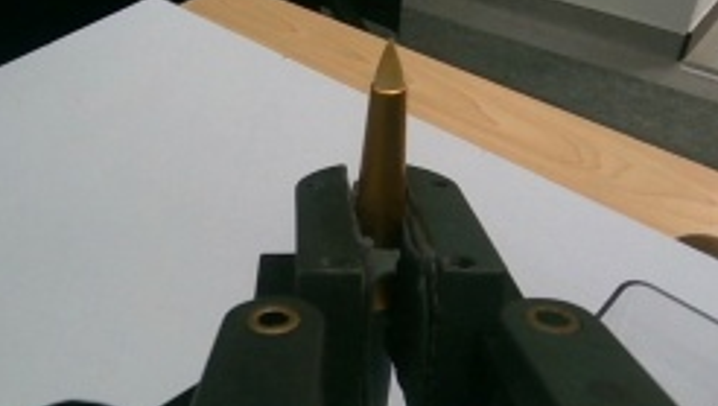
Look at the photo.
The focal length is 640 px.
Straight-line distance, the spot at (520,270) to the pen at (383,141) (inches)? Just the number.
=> 11
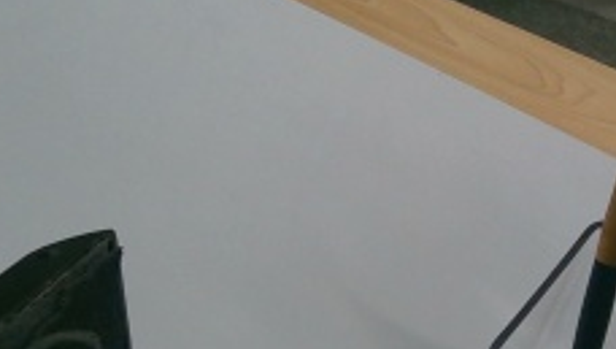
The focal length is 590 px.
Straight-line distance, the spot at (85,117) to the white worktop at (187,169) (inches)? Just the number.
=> 3
